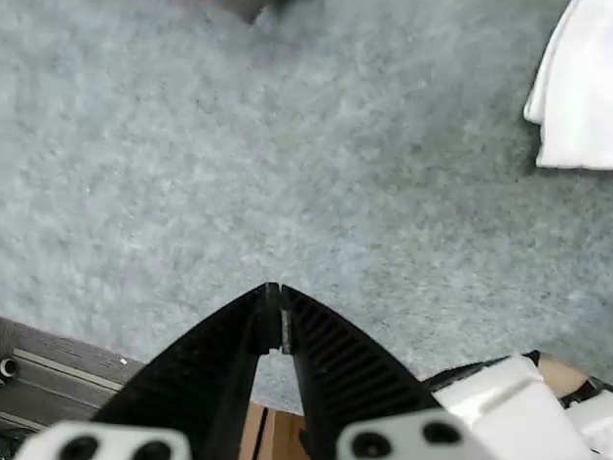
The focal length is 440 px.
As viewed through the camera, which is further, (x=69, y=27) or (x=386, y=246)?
(x=386, y=246)

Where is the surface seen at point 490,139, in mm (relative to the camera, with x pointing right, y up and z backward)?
(74, 36, -181)

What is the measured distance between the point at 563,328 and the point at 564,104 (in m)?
0.107

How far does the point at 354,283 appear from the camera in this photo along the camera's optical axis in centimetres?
20.9

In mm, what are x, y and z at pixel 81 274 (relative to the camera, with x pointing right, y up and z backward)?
(-106, -21, -207)

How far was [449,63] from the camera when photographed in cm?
17.0

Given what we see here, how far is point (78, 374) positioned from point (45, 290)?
0.814m

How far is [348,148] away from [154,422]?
0.432 ft

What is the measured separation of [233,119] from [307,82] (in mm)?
33

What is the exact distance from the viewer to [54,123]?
0.587 feet

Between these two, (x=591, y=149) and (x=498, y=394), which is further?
(x=498, y=394)

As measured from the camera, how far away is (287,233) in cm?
19.9

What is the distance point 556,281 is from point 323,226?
0.110 metres

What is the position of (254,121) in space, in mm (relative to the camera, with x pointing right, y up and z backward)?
(-21, 44, -179)

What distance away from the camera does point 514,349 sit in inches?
8.57

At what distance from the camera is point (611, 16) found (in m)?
0.163

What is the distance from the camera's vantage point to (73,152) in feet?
0.603

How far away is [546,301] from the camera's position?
0.210 metres

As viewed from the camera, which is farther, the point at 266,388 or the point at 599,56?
the point at 266,388

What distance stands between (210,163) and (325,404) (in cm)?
12.5

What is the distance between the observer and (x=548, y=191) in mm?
190
